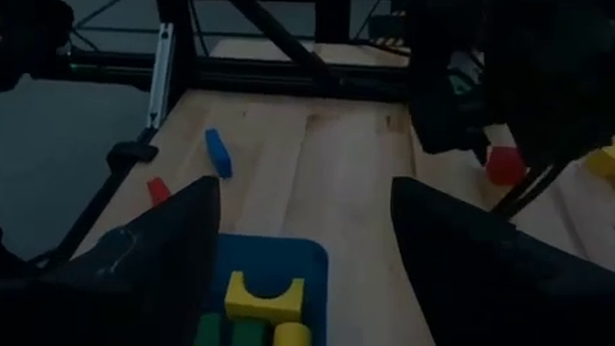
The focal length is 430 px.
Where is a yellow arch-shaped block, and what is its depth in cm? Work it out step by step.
Location: (278, 310)
Endpoints: (226, 294), (302, 302)
Span in pixels = √((302 - 226)² + (302 - 294)²) = 76 px
Physical span ≈ 6.0 cm
Depth = focal length · physical span / span in pixels = 430 · 6.0 / 76 = 33.9 cm
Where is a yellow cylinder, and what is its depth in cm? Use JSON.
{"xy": [293, 334], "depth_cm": 30.6}
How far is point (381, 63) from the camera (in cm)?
67.9
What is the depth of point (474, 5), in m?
0.494
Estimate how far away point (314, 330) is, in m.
0.317
